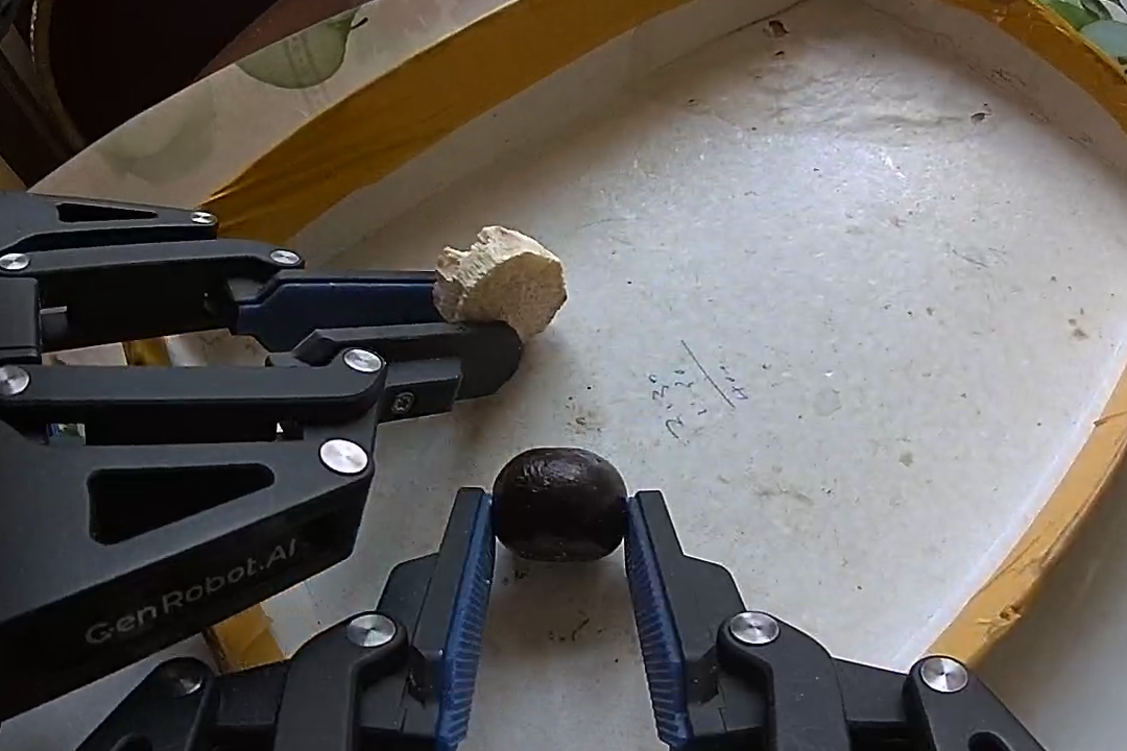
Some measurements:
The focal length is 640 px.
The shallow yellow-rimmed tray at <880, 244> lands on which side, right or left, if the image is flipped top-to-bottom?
Right.
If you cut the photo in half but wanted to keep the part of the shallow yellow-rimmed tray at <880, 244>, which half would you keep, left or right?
Right.
